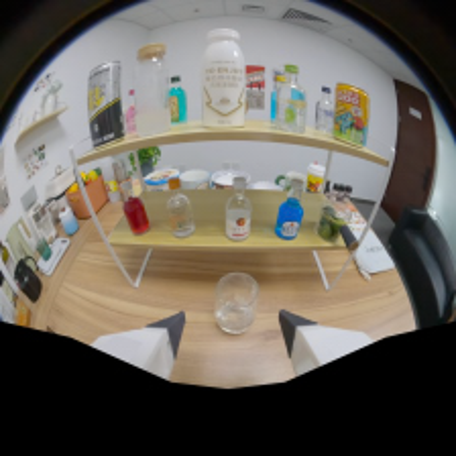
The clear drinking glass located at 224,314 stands 13.7 cm high.
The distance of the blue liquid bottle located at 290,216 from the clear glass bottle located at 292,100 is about 16.5 cm.
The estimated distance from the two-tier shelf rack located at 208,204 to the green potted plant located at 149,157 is 120.6 cm.
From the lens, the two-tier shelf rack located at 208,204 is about 37.1 cm away.
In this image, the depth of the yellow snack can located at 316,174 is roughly 62.4 cm.
